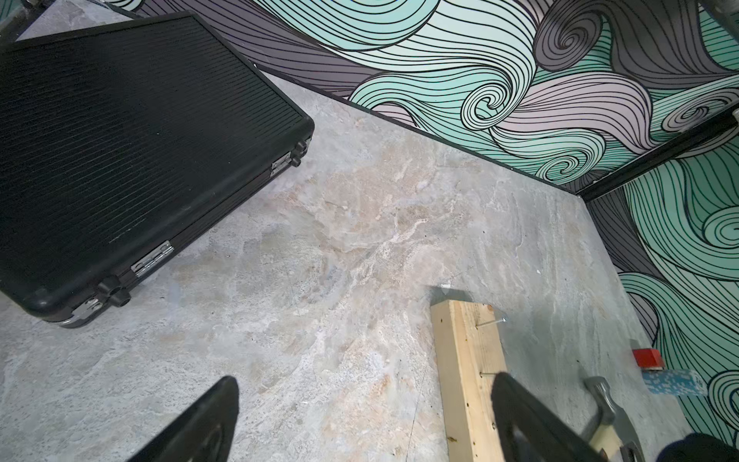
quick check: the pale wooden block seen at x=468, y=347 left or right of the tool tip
Should be right.
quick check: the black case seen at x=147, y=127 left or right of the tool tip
Should be left.
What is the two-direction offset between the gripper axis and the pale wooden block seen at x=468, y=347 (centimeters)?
Shift 12.8 cm right and 17.2 cm down.
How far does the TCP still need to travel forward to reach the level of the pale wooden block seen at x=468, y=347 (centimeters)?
About 16.5 cm along the axis.
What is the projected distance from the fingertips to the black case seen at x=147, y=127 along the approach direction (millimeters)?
Close to 204 mm.
